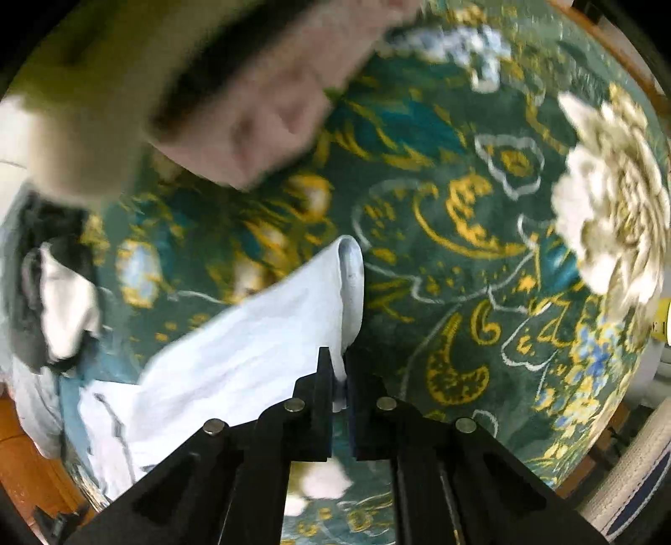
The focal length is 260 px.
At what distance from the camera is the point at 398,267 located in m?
0.146

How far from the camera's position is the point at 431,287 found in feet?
0.469

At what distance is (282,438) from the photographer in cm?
6.2

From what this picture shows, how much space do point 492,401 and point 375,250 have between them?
0.415 ft

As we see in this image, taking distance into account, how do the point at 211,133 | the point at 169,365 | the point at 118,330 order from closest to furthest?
the point at 211,133 → the point at 169,365 → the point at 118,330

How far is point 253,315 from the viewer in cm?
15.8

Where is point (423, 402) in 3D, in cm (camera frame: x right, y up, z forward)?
(5.6, -7.3, 14.5)

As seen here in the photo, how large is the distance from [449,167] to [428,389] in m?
0.139

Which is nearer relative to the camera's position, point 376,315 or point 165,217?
point 376,315

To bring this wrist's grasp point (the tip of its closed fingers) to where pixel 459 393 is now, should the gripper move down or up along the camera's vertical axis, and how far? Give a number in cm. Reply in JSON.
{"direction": "down", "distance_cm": 3.1}

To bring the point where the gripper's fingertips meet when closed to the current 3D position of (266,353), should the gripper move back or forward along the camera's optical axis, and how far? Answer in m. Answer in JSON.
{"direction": "forward", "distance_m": 0.025}

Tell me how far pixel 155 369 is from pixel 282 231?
0.165 m

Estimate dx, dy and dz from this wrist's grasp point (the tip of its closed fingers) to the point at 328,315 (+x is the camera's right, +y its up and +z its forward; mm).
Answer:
(-4, 20, 15)

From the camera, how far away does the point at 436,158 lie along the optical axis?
139mm

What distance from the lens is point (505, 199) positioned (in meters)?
0.131

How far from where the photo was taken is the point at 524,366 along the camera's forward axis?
131mm

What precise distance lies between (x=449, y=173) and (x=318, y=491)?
25.3cm

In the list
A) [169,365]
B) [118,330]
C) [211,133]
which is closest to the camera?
[211,133]

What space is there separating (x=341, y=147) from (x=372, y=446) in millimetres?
162

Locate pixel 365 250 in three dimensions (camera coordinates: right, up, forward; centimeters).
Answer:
(1.8, 2.1, 15.0)

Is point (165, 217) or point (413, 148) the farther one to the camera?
point (165, 217)

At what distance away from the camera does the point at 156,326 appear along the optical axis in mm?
192

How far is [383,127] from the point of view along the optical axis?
145 millimetres

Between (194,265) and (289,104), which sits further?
(194,265)

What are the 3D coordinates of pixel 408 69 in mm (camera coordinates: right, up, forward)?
(57, 166, 140)

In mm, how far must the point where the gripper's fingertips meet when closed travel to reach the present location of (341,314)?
25

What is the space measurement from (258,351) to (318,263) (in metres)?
0.067
